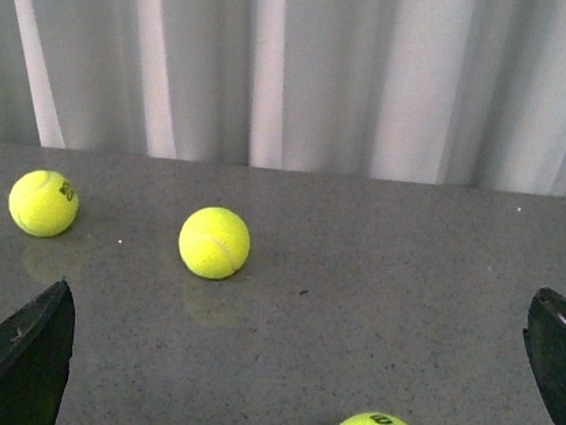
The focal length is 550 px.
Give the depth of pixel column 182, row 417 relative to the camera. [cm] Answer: The camera is 39.8 centimetres from pixel column 182, row 417.
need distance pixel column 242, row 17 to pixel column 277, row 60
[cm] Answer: Straight line: 6.6 centimetres.
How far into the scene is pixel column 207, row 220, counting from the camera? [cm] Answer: Looks like 49.7 centimetres.
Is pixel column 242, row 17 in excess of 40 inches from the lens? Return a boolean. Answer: false
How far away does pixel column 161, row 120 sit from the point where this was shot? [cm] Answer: It's 68.8 centimetres away.
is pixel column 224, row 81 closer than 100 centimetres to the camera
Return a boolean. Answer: true
